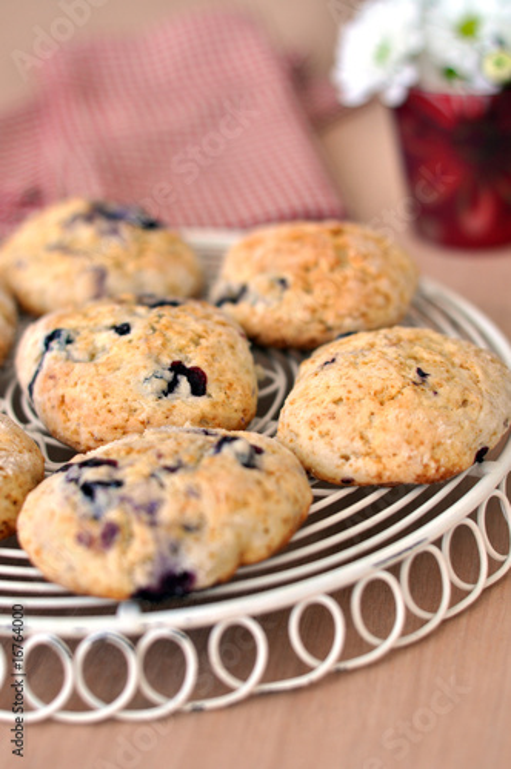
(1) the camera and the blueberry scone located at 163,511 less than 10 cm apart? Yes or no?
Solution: No.
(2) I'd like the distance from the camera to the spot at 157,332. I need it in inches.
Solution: About 16.6 in.
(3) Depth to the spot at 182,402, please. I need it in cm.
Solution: About 40.2 cm.
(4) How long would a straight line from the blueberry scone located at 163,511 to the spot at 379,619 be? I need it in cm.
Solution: About 7.7 cm.
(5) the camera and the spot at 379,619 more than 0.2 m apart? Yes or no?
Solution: Yes.
